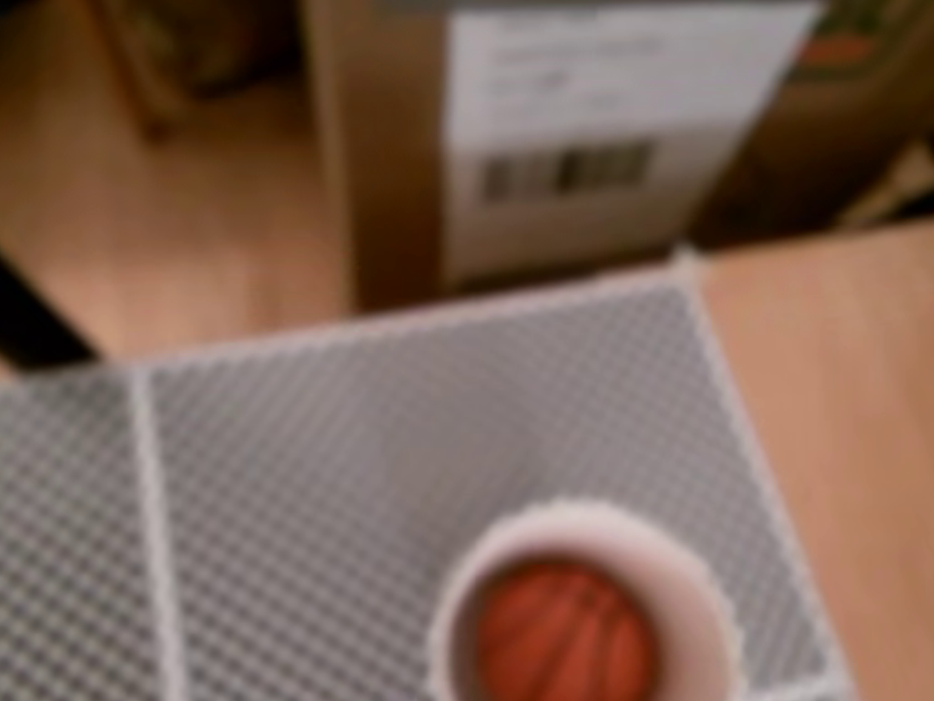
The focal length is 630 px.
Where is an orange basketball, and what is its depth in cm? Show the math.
Position in the image: (565, 652)
Edges: (476, 620), (657, 683)
Size in the image = √((657 − 476)² + (683 − 620)²) = 192 px
Physical size ≈ 6.6 cm
Distance from the camera = focal length × physical size ÷ size in the image = 630 × 6.6 ÷ 192 = 21.7 cm
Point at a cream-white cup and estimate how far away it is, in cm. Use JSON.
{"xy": [703, 623], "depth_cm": 19.7}
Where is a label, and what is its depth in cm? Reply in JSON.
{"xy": [568, 141], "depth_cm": 41.3}
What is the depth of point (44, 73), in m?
0.892
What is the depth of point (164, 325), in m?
0.810
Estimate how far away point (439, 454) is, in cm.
29.4
